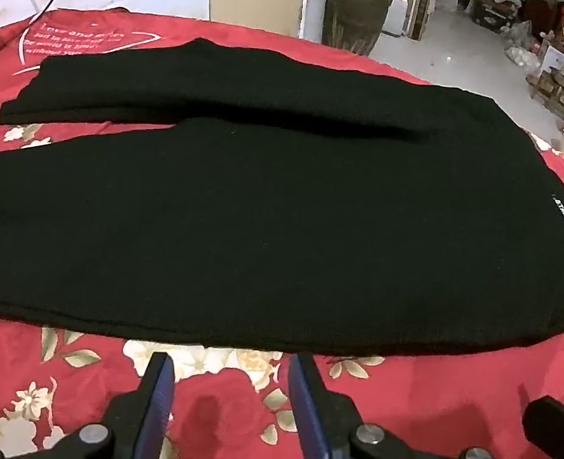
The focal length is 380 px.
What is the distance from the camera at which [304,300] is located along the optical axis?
0.204 m

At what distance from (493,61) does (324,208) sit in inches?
129.26

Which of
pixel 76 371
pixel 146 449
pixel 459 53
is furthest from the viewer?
pixel 459 53

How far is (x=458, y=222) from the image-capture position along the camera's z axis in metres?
0.259

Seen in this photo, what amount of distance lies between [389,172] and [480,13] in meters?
4.821

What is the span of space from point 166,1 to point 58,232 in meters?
0.746

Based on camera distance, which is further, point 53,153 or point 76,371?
point 53,153

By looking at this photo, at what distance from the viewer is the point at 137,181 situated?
24.5 cm

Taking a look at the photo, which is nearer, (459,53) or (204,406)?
(204,406)

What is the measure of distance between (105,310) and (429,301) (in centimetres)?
18.8

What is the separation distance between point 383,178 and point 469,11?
4.872m

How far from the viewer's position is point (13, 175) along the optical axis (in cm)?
23.5

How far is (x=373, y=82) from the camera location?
1.293ft

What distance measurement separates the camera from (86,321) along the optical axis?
0.582ft

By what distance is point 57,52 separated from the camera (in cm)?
38.2

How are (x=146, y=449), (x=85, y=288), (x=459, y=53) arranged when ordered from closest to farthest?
1. (x=146, y=449)
2. (x=85, y=288)
3. (x=459, y=53)

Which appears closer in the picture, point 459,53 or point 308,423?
point 308,423

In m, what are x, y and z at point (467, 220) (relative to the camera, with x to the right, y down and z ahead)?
(0.143, -0.009, 0.262)

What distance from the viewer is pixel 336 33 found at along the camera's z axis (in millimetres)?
1803

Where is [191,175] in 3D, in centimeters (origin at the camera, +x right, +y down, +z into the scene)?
(-6.2, -3.8, 25.4)

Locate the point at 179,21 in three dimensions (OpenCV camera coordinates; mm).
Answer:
(-157, -351, 540)

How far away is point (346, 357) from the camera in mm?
193

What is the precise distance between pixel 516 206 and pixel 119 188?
32.0cm
